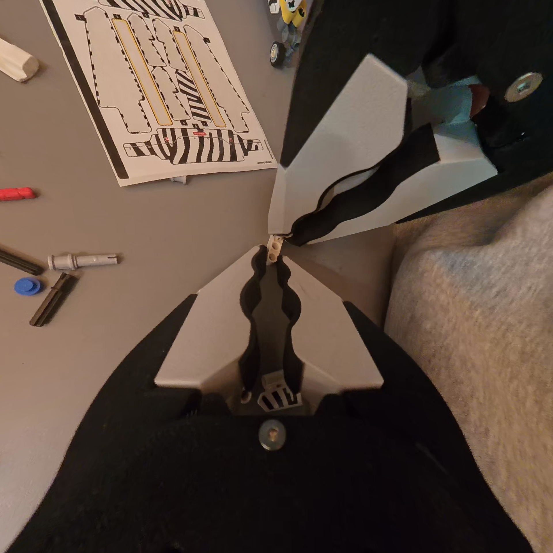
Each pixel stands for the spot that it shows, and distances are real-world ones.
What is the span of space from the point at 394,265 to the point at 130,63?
0.773 ft

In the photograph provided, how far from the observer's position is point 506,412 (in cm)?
11.6

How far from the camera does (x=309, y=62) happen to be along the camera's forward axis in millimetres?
54

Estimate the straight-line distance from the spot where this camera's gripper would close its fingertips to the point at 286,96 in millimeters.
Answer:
142

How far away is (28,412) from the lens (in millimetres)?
91

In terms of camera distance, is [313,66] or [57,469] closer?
[313,66]

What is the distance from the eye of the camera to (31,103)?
114 mm

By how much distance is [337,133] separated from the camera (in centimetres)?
7.0

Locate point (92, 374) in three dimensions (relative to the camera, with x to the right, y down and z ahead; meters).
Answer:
(-0.082, 0.043, 0.102)

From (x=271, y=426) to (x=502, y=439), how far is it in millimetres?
132

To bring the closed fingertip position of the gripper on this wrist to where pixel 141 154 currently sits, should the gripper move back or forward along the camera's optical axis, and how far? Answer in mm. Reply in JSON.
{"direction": "back", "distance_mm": 24}

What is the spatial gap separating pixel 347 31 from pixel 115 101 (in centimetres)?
14.1

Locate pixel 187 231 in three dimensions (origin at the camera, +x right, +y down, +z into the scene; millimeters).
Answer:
(-51, -26, 135)

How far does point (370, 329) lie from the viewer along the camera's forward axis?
0.267 ft

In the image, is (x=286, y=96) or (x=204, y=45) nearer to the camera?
(x=204, y=45)

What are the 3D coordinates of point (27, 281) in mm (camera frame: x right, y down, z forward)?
(-103, 2, 96)

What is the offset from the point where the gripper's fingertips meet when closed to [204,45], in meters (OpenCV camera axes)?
(-0.052, -0.152, 0.015)

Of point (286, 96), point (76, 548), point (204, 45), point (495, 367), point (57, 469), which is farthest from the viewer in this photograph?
point (286, 96)

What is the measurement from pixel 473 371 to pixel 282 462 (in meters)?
0.140

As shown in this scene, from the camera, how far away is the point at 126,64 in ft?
0.452

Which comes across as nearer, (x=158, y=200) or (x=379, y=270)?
(x=158, y=200)

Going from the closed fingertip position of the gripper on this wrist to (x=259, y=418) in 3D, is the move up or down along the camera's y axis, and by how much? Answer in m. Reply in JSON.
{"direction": "down", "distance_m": 0.047}

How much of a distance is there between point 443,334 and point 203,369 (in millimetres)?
150

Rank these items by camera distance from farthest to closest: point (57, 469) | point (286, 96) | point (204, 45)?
point (286, 96), point (204, 45), point (57, 469)

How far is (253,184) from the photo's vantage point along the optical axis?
0.530ft

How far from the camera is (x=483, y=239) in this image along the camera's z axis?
0.541ft

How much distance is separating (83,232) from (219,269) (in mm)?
67
